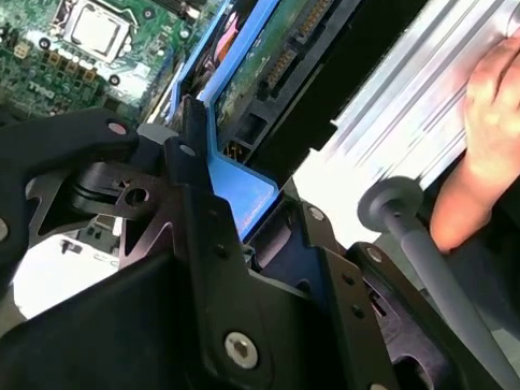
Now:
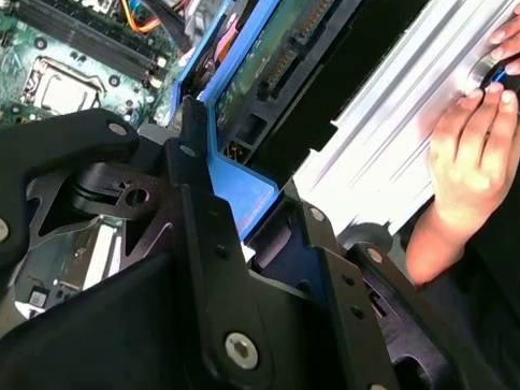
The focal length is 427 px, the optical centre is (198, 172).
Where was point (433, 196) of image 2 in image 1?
[465, 150]
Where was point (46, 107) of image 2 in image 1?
[76, 42]
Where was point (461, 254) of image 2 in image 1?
[490, 215]
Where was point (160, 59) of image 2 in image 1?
out of view
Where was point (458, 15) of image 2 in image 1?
out of view
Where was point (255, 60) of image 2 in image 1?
moved
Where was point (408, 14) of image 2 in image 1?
on the gripper
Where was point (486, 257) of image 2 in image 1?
[516, 216]
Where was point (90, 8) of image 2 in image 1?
out of view
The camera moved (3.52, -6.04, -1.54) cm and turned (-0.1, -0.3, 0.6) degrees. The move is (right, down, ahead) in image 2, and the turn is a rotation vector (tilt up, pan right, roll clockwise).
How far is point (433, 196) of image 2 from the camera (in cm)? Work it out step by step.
Same point in image 1: (465, 150)
Lens distortion: small
Corrected for the turn = (465, 150) rotated by (0.1, 0.3, -0.6) degrees = (468, 146)
Parallax in y = 146 - 196 = -50 px
Pixels from centre = 146 - 172 = -26 px
Depth = (focal length · move down - pixels from centre · move ahead) / parallax = (427 · (-6.04) - (-26) · (-1.54)) / (-50) = (-2579.08 - 40.04) / (-50) = -2619.12 / (-50) = 52.4 cm
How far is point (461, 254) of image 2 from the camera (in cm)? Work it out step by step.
Same point in image 1: (490, 215)
Lens distortion: small
Corrected for the turn = (490, 215) rotated by (0.1, 0.3, -0.6) degrees = (494, 211)
Parallax in y = 211 - 254 = -43 px
Pixels from centre = 211 - 172 = 39 px
Depth = (focal length · move down - pixels from centre · move ahead) / parallax = (427 · (-6.04) - 39 · (-1.54)) / (-43) = (-2579.08 - (-60.06)) / (-43) = -2519.02 / (-43) = 58.6 cm
